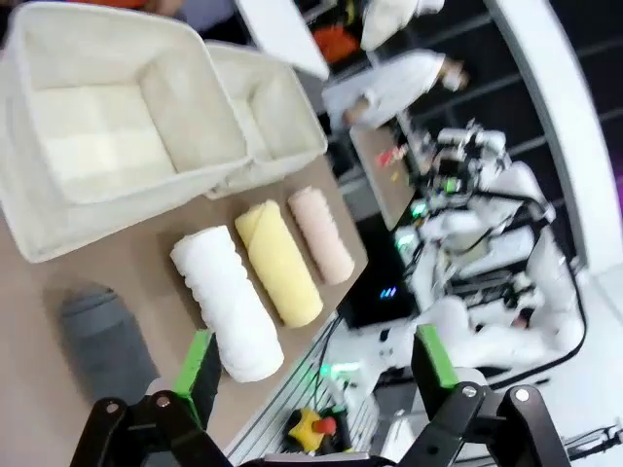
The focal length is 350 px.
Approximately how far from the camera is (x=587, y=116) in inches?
104.06

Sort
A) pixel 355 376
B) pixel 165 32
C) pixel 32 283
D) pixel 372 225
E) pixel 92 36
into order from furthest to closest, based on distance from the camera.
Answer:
pixel 372 225 > pixel 355 376 > pixel 165 32 > pixel 92 36 > pixel 32 283

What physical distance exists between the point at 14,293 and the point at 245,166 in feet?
1.147

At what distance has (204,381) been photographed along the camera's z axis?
0.370 feet

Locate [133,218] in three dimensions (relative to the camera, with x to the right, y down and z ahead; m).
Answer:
(-0.199, -0.023, 0.364)

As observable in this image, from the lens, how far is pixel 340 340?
1008 millimetres

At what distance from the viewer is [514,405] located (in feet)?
0.264

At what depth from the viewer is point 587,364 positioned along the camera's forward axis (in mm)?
2163

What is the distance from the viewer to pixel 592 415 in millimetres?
1685

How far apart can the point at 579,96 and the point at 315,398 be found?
3726 mm

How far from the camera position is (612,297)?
2635 mm

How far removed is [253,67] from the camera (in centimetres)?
61.9

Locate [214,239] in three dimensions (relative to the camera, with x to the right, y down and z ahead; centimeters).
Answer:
(-12.1, 0.1, 43.3)

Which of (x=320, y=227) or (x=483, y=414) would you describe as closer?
(x=483, y=414)

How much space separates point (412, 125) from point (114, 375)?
3.860m

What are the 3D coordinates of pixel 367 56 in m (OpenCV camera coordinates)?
(0.589, -1.885, 3.287)

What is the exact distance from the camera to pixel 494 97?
313.5 cm

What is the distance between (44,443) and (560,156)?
406.1 cm

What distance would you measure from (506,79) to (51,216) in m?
3.922

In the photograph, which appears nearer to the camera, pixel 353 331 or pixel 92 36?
pixel 92 36

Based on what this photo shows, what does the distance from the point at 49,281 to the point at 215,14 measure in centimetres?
100.6

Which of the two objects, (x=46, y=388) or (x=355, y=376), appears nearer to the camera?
(x=46, y=388)

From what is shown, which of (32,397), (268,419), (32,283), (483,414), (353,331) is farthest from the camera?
(353,331)
